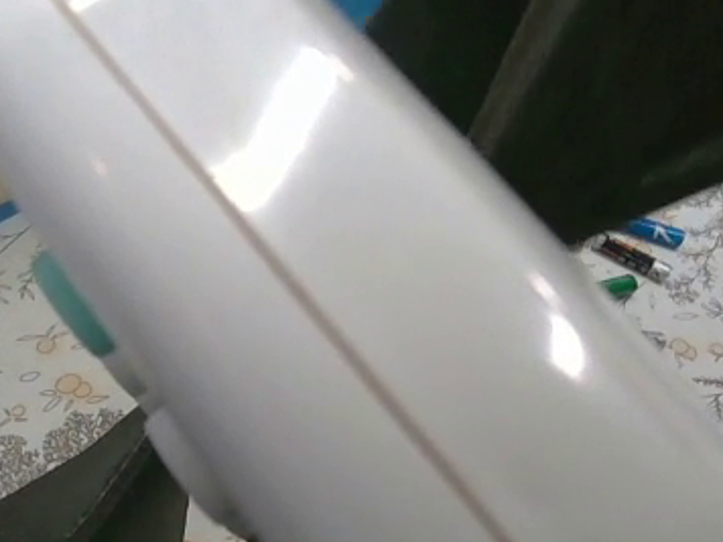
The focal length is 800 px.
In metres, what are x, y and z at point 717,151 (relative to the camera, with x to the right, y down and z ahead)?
(0.031, -0.010, 0.072)

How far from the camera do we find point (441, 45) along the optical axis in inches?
4.27

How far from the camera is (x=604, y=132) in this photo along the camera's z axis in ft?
0.23

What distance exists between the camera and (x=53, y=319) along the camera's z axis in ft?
1.21

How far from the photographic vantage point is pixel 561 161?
70 mm

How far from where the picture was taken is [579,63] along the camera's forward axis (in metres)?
0.07

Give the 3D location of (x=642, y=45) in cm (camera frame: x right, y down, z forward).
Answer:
(2.3, -1.8, 6.7)

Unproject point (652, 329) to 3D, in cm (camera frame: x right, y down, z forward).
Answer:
(15.0, 3.1, 42.2)

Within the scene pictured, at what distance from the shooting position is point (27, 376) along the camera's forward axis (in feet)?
1.13

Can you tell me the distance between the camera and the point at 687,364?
1.345 feet

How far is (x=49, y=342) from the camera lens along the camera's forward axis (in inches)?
14.17

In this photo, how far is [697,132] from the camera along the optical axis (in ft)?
0.23
